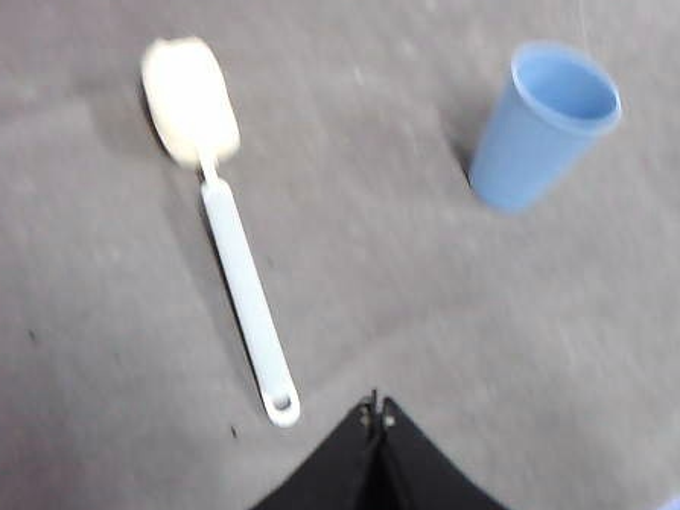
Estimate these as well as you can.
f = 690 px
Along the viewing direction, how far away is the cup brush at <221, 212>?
17 in
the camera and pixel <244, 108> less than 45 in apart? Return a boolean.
true
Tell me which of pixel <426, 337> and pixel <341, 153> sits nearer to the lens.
pixel <426, 337>
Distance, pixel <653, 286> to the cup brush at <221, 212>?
13 in
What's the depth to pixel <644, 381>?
19 in
